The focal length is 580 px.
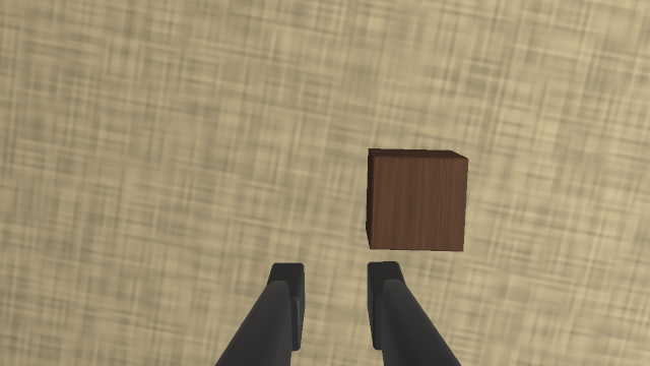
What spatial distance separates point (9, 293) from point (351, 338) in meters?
0.219

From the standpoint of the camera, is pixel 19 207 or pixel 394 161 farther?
pixel 19 207

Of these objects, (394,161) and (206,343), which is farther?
(206,343)

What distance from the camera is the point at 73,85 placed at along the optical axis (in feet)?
1.145

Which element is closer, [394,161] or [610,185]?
[394,161]

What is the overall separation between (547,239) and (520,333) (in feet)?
0.205

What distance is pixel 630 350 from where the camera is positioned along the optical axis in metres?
0.365

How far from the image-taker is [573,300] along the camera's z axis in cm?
36.1

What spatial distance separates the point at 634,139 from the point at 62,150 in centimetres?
34.4

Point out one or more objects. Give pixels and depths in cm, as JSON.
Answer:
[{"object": "cube", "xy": [415, 199], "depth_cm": 30.4}]

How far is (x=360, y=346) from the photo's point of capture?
369mm

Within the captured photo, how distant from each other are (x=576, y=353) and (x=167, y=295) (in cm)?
26.0

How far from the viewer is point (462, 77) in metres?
0.343

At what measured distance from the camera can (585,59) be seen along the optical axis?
340mm

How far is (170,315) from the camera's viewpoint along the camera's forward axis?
0.369m

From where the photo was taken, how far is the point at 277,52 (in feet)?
1.127

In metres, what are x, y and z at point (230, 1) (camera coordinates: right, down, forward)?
(-0.055, -0.106, 0.340)

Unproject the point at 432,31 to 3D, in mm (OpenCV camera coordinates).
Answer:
(63, -89, 340)
